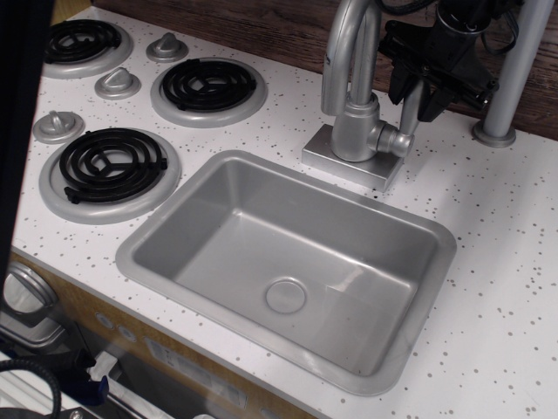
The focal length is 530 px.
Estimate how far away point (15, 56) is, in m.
0.127
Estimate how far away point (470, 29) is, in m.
0.378
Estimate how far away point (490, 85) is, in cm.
41.7
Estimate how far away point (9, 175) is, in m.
0.143
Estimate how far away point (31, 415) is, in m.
0.257
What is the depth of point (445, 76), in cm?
44.0
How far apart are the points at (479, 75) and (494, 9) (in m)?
0.071
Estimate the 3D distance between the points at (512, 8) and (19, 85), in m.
0.352
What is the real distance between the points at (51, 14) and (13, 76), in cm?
1.8
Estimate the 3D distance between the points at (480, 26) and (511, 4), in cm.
2.3
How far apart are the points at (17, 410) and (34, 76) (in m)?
0.193
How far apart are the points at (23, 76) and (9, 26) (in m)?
0.013
